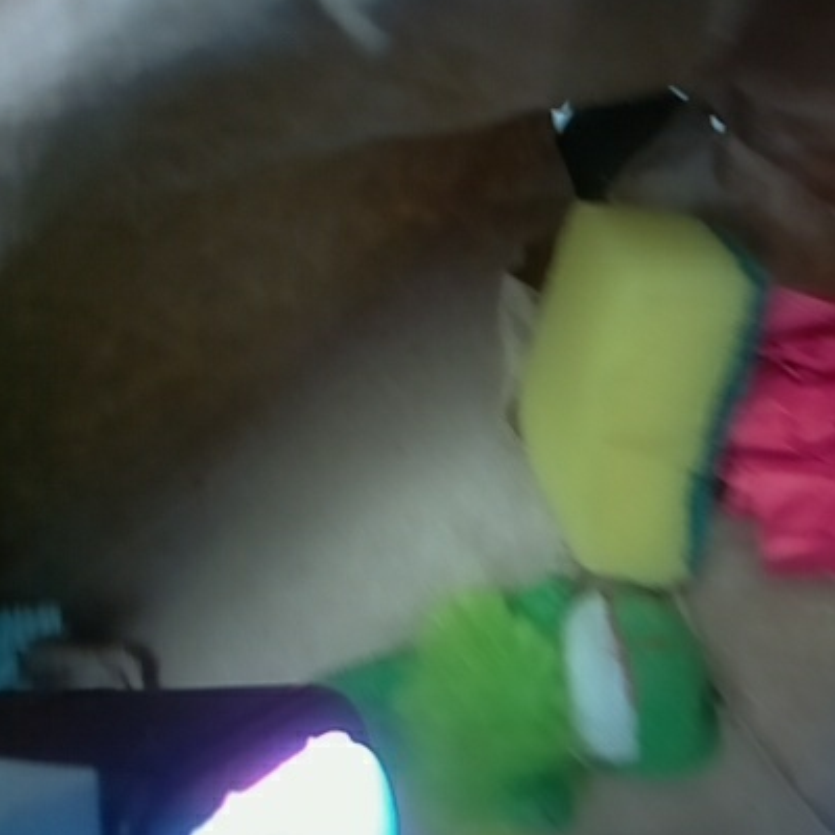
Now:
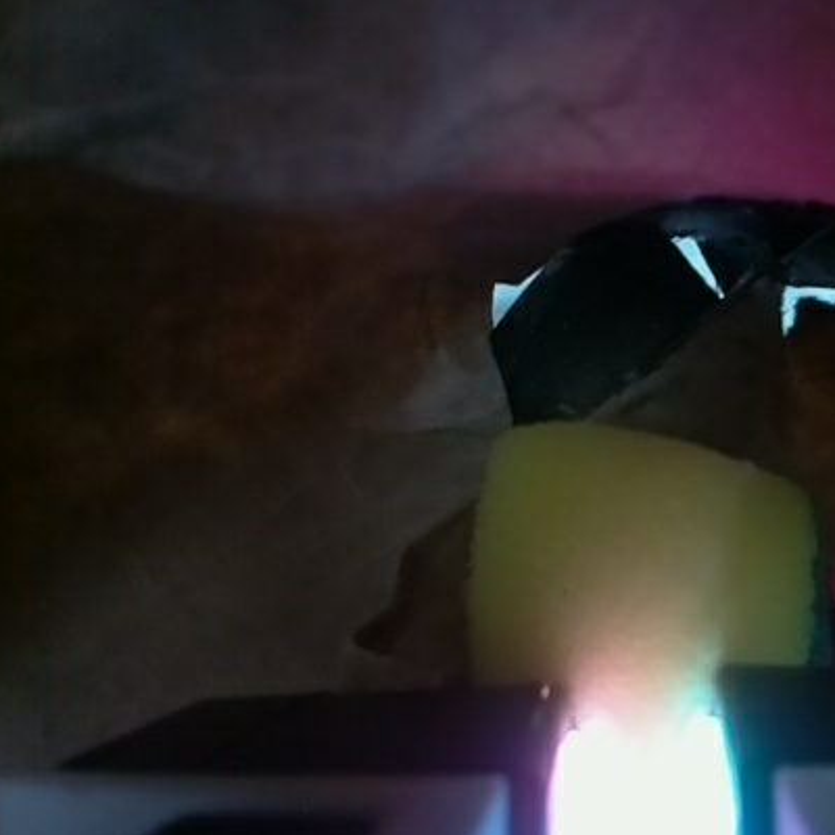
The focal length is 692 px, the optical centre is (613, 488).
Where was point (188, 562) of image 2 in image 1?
[443, 263]
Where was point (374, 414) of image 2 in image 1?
[526, 185]
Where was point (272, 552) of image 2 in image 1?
[481, 259]
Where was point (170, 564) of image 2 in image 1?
[435, 264]
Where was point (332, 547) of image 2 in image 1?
[509, 257]
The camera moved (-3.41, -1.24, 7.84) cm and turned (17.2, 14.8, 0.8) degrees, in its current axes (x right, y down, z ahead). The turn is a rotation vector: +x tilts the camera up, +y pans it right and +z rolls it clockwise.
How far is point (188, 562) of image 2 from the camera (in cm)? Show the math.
In image 1: (443, 263)
Lens distortion: too large to triangulate
Depth by eye ≈ 7.4 cm
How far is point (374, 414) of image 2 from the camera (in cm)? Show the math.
In image 1: (526, 185)
Lens distortion: small
With the camera's turn undone = (526, 185) rotated by (-17.2, -14.8, -0.8) degrees = (345, 401)
Disparity in x = 345 - 374 = -29 px
Pixels from centre = 345 - 613 = -268 px
Depth = (focal length × move right - pixels from centre × move ahead) / disparity = (692 × (-3.41) - (-268) × 7.84) / (-29) = (-2359.72 - (-2101.12)) / (-29) = -258.6 / (-29) = 8.9 cm
